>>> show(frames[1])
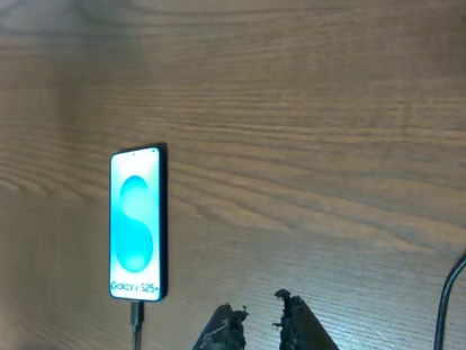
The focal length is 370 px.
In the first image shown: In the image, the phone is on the left.
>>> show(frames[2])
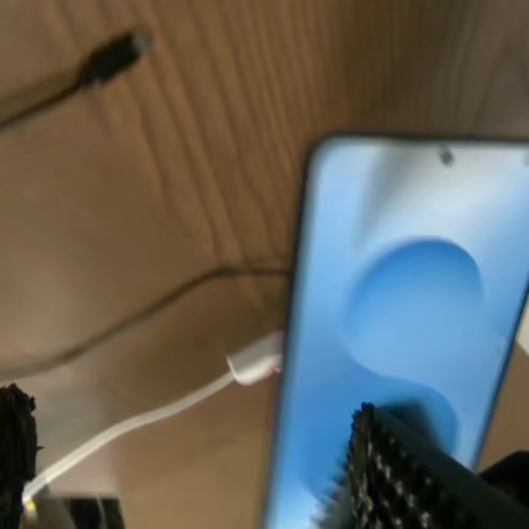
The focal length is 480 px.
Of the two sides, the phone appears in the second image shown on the right.
